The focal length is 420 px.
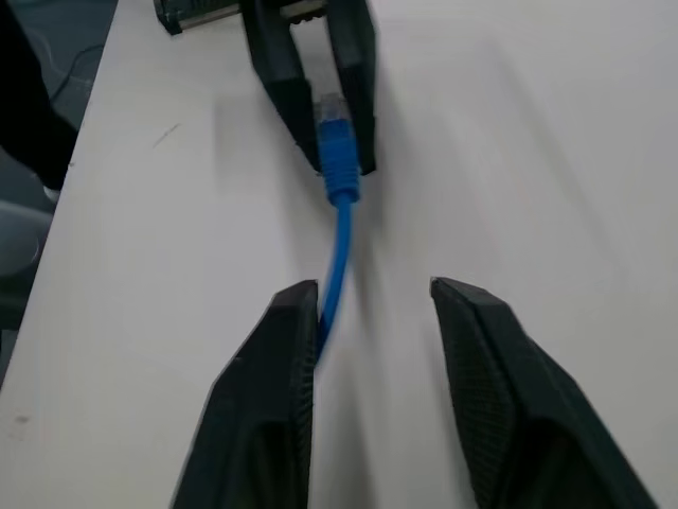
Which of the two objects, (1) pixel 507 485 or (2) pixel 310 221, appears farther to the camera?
(2) pixel 310 221

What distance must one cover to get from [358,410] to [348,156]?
0.08 metres

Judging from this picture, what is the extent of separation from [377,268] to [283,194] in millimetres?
54

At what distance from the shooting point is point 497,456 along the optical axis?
6.5cm

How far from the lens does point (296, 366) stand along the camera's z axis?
0.07 meters

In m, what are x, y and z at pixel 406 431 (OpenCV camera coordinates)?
(0.023, 0.056, 0.131)

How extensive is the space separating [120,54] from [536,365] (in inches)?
10.10

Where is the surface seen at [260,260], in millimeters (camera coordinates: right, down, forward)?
(-30, 3, 167)

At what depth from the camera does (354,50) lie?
13.0 centimetres

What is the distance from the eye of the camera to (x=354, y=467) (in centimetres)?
12.8

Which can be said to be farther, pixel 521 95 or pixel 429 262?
pixel 521 95

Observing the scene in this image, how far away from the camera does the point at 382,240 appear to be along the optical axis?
6.71 inches

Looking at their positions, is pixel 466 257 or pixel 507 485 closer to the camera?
pixel 507 485

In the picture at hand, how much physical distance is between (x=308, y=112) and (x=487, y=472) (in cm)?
11.3

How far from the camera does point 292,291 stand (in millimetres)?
88

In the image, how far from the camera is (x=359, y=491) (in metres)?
0.12

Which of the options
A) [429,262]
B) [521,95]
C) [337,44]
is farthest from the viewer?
[521,95]

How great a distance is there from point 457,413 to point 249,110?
17.3 centimetres

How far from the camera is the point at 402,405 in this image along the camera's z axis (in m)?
0.14

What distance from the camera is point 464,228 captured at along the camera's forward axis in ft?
0.57

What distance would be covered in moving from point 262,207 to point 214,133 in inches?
2.02

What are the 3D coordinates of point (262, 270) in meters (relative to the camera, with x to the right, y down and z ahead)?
(-0.028, 0.007, 0.165)

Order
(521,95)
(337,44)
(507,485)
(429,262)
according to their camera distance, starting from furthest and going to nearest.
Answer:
1. (521,95)
2. (429,262)
3. (337,44)
4. (507,485)
